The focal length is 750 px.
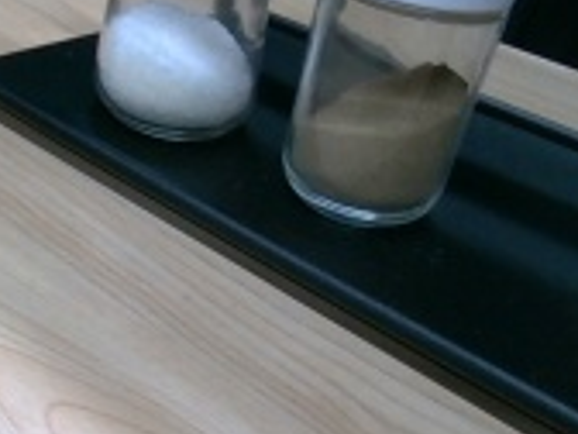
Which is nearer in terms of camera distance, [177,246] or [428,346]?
[428,346]

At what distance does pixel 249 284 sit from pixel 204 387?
5.3 cm

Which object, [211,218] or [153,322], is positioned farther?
[211,218]

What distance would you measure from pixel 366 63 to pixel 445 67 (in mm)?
24

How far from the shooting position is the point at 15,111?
29.9 cm

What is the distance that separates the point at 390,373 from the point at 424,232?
73 mm

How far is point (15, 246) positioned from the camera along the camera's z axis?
237 mm

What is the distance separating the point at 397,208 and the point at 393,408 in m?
0.077

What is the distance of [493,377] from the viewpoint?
0.214 metres

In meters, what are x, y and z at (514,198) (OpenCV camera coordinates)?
(0.090, -0.007, 0.320)

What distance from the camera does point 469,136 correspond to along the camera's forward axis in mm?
365

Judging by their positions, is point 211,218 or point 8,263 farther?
point 211,218

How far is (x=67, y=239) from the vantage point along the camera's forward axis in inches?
9.67

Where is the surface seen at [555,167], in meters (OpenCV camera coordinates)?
(0.117, -0.021, 0.353)

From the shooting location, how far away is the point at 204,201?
265 millimetres

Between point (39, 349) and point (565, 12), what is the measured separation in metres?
2.016

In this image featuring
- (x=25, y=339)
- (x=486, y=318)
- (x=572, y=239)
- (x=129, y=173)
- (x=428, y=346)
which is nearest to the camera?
(x=25, y=339)

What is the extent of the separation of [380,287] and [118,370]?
9.1cm

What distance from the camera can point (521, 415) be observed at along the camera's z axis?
223mm

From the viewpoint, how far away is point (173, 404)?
0.194m

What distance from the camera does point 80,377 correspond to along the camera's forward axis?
0.194m

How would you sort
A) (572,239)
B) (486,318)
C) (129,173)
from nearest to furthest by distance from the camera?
1. (486,318)
2. (129,173)
3. (572,239)

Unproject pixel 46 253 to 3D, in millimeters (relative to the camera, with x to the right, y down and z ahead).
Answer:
(-79, 12, 237)
